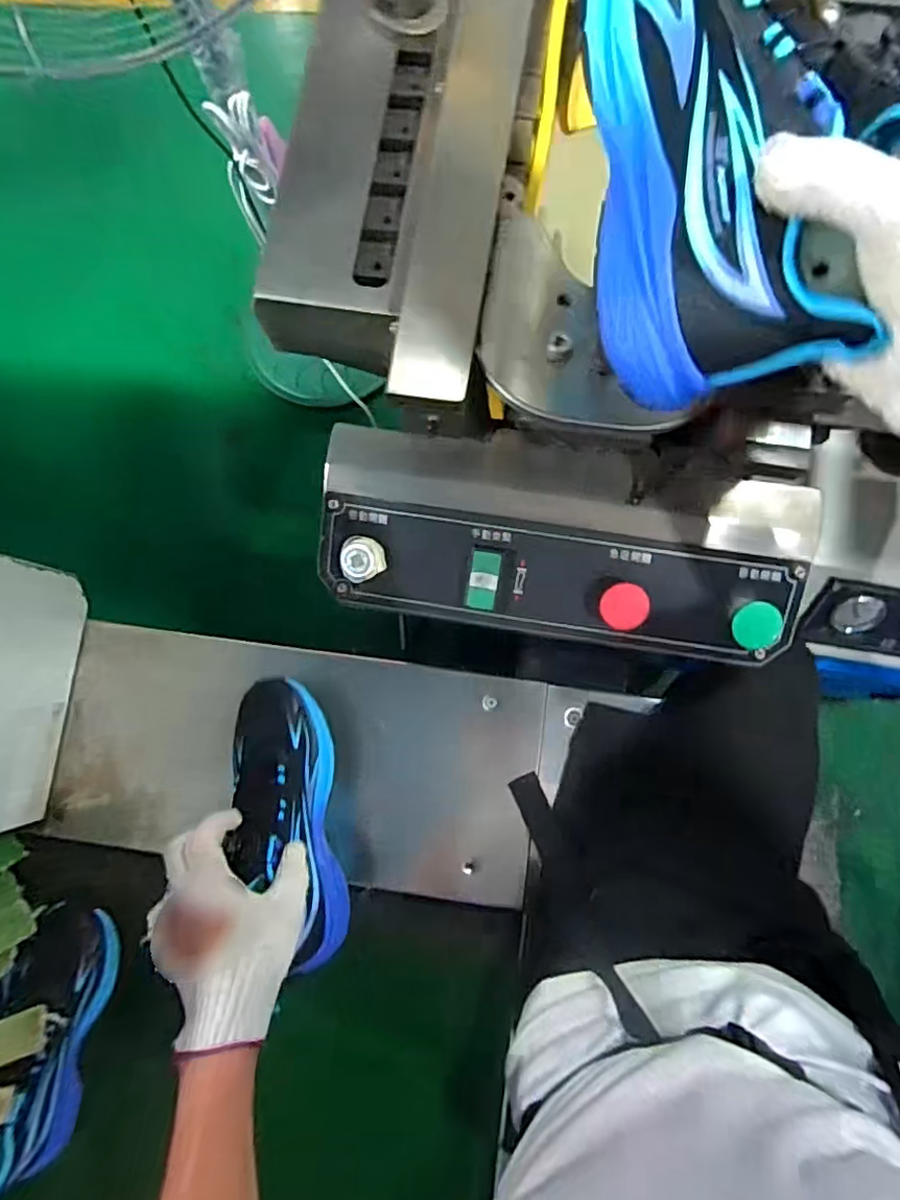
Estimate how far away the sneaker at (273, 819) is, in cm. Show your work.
Opposite edges: (267, 678), (297, 975)
True size across the view ≈ 26.6 cm
Size in the image = √((297 - 267)² + (975 - 678)²) = 299 px
Focal length ≈ 620 px
Distance = focal length × true size / size in the image = 620 × 26.6 / 299 = 55.2 cm
